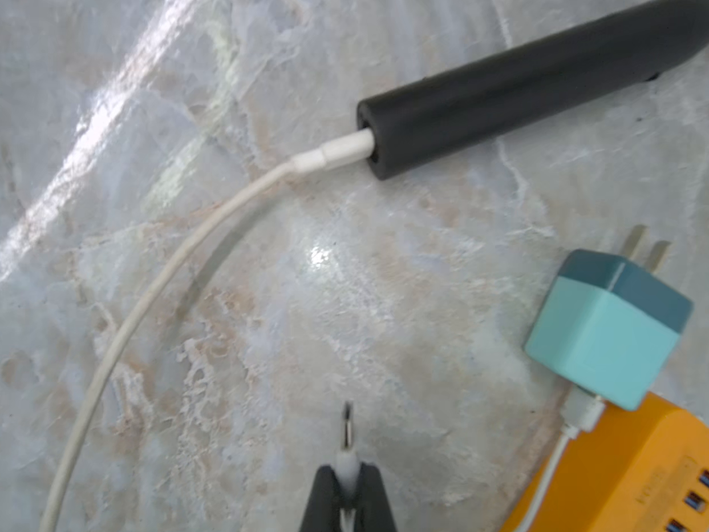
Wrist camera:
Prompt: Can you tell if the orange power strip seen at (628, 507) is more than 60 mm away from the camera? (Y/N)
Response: Y.

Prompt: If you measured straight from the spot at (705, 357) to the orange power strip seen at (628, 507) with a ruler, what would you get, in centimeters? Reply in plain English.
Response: In the real scene, the spot at (705, 357) and the orange power strip seen at (628, 507) are separated by 8 cm, point to point.

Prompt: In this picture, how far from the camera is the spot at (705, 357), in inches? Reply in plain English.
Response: The z-distance from the camera to the spot at (705, 357) is 7 in.

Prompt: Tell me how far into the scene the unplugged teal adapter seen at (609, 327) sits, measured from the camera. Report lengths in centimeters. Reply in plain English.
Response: The unplugged teal adapter seen at (609, 327) lies at roughly 14 cm from the camera.

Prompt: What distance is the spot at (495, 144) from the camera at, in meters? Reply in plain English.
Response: Along the camera's viewing axis, the spot at (495, 144) is 0.14 m out.

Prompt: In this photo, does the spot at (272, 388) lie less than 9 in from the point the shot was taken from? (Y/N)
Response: Y.

